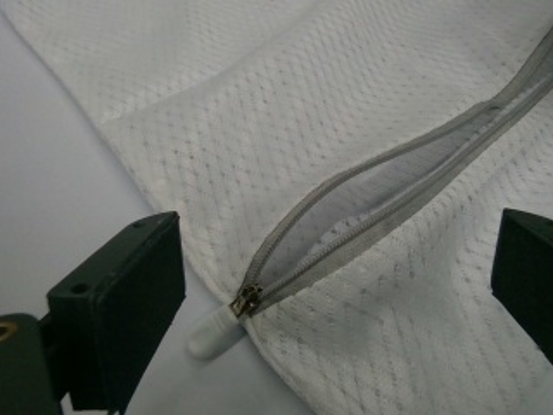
Distance of the surface at (351, 90) relative to the surface at (349, 130) in cm? A rough figure will do. Number only.
3
Distance of the surface at (351, 90) from the lens in cm? A rough figure will do. Number only.
19
What's the z-distance of the surface at (158, 89) from the camera in cm? A rough figure will do. Number only.
20
Which has the larger distance to the camera, the surface at (348, 197) or the surface at (349, 130)?
surface at (349, 130)
How far from the surface at (308, 25) is the surface at (348, 197) in cm? A rough figure will do. Number only.
12
Guess how far the surface at (308, 25) is from the lens. In cm, please. A rough figure will do. Number only.
21
